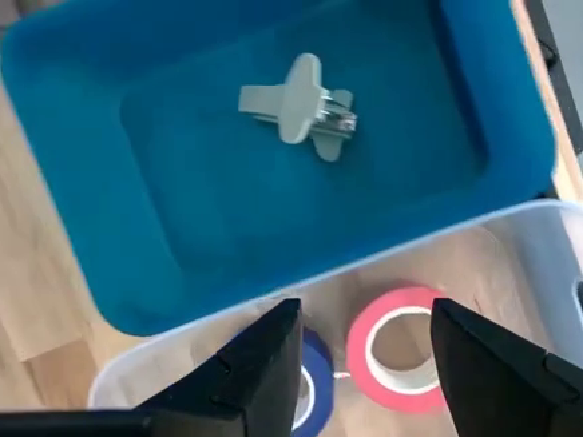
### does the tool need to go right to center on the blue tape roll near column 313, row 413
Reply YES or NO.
NO.

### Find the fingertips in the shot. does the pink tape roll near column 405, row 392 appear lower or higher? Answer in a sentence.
In the shot, the pink tape roll near column 405, row 392 appears lower than the fingertips.

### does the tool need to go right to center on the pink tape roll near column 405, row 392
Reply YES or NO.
YES.

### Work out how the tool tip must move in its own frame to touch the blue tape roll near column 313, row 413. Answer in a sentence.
Using the gripper's own axes, the move from the fingertips to the blue tape roll near column 313, row 413 is 0.02 m left, 0.09 m down and 0.07 m forward.

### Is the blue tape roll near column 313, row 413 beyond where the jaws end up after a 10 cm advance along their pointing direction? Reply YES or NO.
NO.

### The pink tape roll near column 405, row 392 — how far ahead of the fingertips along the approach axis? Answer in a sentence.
In the gripper's forward direction, the gap from the tips to the pink tape roll near column 405, row 392 measures 0.08 m.

